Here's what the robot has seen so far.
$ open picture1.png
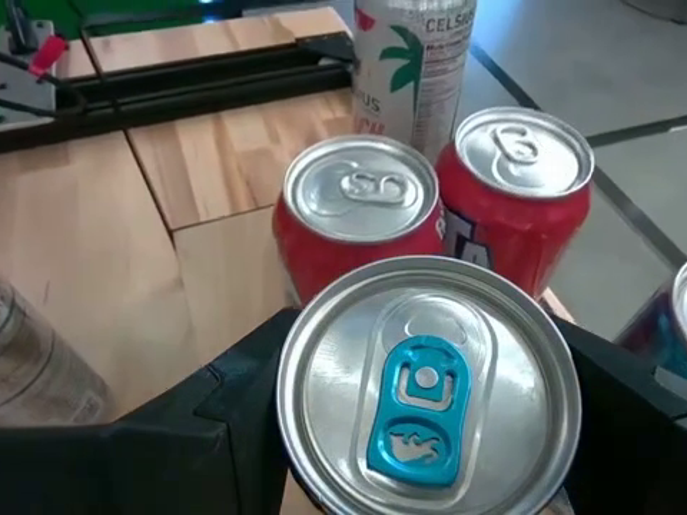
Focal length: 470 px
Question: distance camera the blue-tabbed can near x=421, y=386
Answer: 7.5 centimeters.

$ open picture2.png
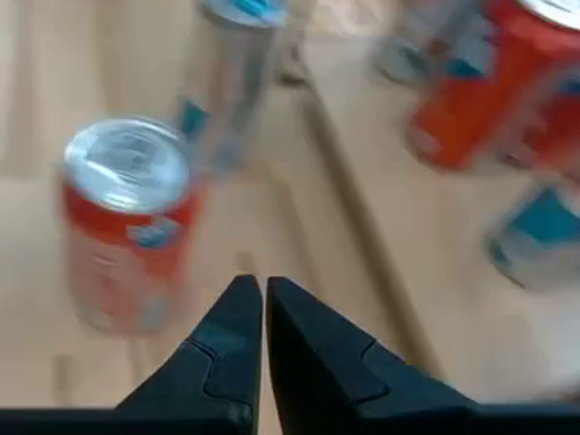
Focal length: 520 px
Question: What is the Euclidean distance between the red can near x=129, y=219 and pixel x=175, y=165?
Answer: 3.4 centimeters.

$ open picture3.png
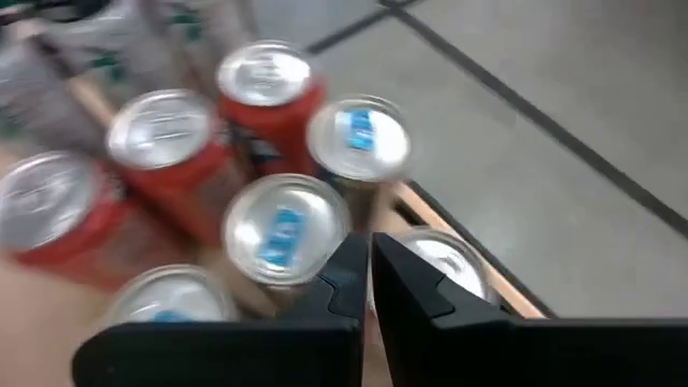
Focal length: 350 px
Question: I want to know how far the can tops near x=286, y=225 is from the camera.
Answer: 15.4 centimeters.

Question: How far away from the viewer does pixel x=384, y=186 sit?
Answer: 17.6 centimeters.

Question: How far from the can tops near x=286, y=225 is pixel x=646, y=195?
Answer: 168.4 centimeters.

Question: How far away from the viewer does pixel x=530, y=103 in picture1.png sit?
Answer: 192.4 centimeters.

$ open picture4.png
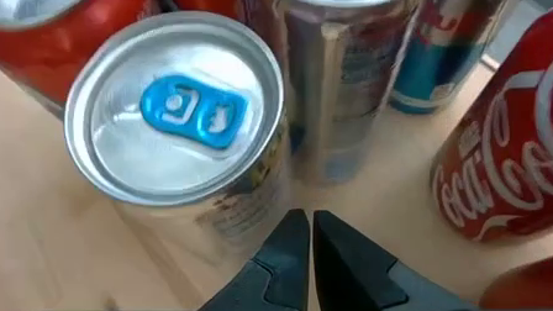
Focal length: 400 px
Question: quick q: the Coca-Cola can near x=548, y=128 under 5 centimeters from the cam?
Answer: Nope.

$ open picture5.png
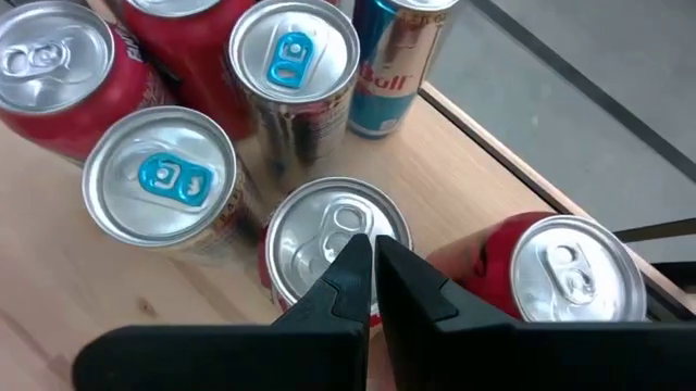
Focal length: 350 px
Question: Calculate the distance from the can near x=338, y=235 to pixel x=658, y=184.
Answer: 169.5 centimeters.

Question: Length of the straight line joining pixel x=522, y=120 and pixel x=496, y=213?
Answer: 125.6 centimeters.

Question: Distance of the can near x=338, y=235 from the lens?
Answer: 11.3 centimeters.

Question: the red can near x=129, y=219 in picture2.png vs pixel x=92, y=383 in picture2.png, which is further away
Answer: Pixel x=92, y=383 in picture2.png.

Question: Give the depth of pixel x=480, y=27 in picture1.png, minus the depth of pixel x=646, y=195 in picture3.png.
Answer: 103.8 centimeters.

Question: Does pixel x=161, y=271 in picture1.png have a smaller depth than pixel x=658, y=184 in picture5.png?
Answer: Yep.

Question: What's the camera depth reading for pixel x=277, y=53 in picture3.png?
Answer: 21.8 centimeters.

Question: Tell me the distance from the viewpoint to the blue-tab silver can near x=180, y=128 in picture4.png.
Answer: 9.1 centimeters.

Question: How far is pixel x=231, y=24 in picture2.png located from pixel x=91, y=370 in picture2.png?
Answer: 20.6 centimeters.

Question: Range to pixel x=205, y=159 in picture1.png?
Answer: 42.7 centimeters.

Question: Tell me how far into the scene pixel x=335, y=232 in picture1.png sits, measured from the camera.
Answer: 15.0 centimeters.

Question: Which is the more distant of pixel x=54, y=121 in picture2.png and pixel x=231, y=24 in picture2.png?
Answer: Pixel x=54, y=121 in picture2.png.

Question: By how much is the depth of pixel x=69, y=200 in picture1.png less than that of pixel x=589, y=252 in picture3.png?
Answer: 82.7 centimeters.

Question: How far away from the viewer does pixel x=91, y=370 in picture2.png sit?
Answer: 27.7 centimeters.

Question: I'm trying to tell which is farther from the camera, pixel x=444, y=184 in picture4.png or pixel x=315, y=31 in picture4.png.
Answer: Pixel x=444, y=184 in picture4.png.

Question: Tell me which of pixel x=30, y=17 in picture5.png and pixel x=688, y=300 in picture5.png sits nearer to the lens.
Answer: Pixel x=30, y=17 in picture5.png.

